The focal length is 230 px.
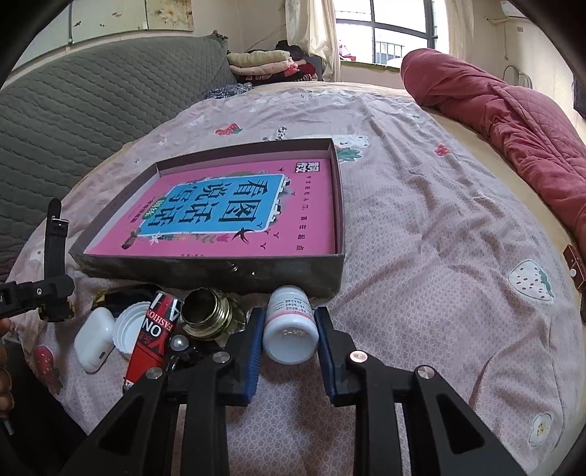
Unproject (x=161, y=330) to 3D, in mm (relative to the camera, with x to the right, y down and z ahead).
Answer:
(-84, 48, 122)

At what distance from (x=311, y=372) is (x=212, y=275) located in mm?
89

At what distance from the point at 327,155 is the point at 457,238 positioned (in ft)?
0.662

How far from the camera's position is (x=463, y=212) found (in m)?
0.195

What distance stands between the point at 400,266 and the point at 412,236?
4.4cm

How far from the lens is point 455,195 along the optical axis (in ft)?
0.729

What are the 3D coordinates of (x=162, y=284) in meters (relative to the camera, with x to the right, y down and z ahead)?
(-0.108, 0.024, 0.167)

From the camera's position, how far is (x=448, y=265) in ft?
0.539

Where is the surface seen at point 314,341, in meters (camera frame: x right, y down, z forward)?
(0.011, 0.039, 0.097)

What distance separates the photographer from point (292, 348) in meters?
0.098

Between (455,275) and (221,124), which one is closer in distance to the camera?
(455,275)

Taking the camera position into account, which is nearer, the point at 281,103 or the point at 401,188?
the point at 401,188

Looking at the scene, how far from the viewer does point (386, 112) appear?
20.06 inches

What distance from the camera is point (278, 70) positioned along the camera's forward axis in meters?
1.350

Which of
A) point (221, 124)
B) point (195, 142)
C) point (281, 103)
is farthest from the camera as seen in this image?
point (281, 103)

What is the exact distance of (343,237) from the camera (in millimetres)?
135

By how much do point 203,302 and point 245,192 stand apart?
0.154m

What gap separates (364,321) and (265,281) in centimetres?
6.8

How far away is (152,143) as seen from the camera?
0.515 m

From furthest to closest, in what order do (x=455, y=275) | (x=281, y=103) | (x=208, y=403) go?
(x=281, y=103) → (x=455, y=275) → (x=208, y=403)

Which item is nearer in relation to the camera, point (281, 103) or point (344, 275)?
point (344, 275)

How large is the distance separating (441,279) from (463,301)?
1.10 inches

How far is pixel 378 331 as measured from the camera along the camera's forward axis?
12.5cm
